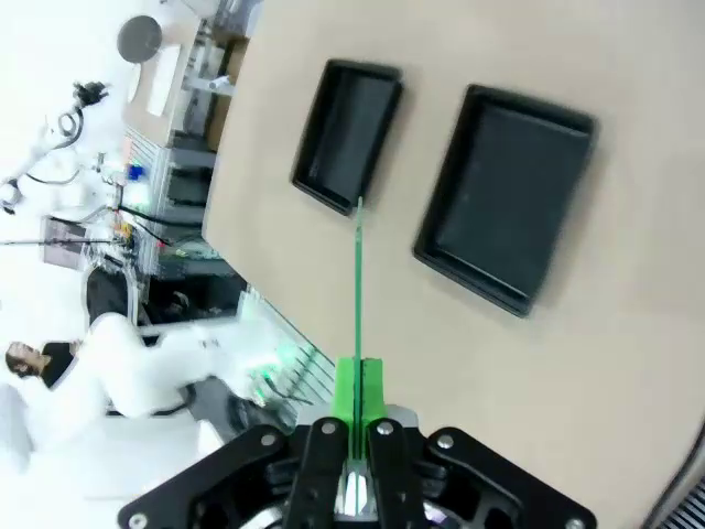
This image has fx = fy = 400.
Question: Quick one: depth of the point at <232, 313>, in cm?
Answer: 244.0

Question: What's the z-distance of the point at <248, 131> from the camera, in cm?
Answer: 69.6

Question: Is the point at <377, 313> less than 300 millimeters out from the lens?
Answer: Nope

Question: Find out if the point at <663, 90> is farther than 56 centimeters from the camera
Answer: Nope

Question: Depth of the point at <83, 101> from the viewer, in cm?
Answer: 134.5

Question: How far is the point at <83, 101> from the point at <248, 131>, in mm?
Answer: 1295

